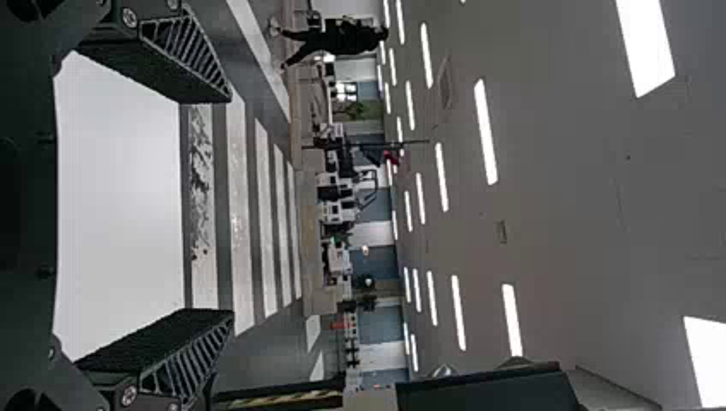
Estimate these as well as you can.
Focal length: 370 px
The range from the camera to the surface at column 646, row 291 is 7.0ft.
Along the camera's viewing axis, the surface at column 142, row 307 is 1.8ft out.
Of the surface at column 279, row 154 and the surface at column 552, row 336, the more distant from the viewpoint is the surface at column 279, row 154.
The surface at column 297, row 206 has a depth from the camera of 21.8ft.
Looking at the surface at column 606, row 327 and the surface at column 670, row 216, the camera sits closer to the surface at column 670, row 216.
